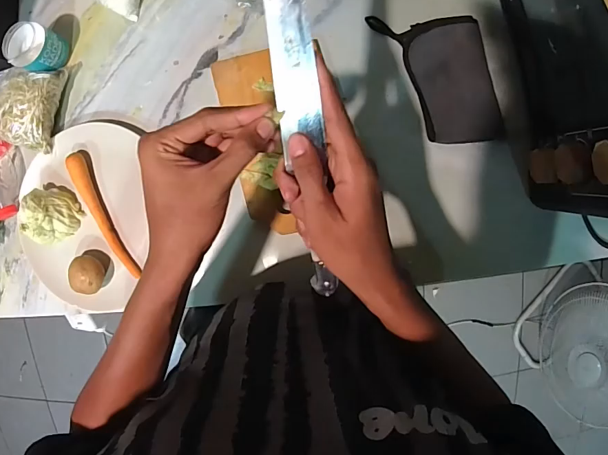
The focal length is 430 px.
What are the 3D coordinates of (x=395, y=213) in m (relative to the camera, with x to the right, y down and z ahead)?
(0.114, -0.018, 0.522)

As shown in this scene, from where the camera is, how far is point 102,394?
12.93 inches

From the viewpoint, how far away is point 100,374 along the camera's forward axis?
33.2cm

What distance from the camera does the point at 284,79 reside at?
271 mm

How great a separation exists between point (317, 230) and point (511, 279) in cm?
141.8

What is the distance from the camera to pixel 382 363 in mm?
324

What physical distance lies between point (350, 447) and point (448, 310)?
1.340 metres

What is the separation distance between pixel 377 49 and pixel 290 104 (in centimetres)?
28.7

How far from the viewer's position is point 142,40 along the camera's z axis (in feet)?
1.669

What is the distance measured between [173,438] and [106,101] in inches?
18.23

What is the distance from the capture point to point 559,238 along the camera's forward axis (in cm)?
52.4

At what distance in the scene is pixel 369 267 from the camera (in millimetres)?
295

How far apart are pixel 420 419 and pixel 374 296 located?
9.7 centimetres

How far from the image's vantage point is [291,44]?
25.6 cm

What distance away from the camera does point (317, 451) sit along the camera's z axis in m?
0.227

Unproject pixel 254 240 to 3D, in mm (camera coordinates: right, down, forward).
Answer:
(-62, 16, 525)

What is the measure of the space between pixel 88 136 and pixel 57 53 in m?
0.132

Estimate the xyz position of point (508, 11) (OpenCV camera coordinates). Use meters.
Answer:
(0.277, -0.286, 0.461)
